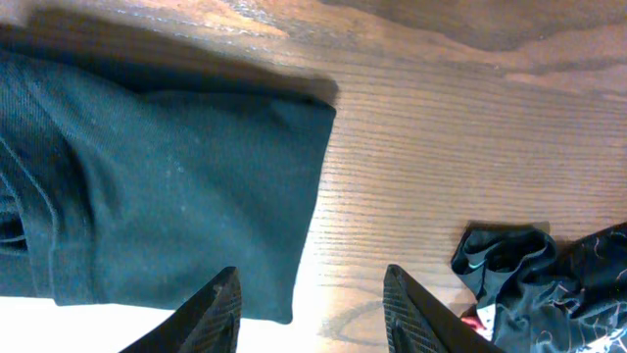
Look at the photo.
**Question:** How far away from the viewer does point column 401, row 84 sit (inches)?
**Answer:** 7.5 in

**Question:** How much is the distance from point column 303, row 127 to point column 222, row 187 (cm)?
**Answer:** 5.7 cm

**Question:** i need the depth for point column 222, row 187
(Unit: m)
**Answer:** 0.182 m

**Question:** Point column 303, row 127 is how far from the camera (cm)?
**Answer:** 18.4 cm

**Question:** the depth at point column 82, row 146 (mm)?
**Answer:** 167 mm

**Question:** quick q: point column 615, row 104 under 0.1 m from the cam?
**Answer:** no

